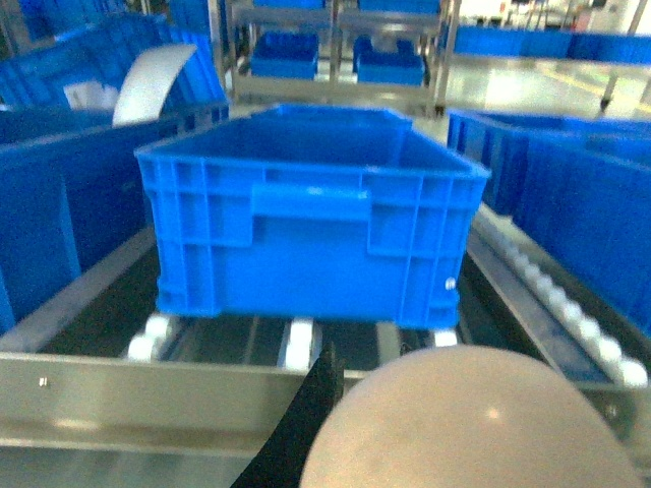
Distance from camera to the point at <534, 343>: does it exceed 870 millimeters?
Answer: no
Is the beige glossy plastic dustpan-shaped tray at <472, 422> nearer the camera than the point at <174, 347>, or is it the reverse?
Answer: beige glossy plastic dustpan-shaped tray at <472, 422>
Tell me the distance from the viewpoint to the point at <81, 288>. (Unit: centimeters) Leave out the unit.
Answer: 42.3
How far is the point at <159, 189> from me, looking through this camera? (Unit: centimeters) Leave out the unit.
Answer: 36.7
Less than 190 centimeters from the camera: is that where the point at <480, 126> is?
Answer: yes
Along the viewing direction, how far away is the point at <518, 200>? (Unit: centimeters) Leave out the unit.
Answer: 76.9
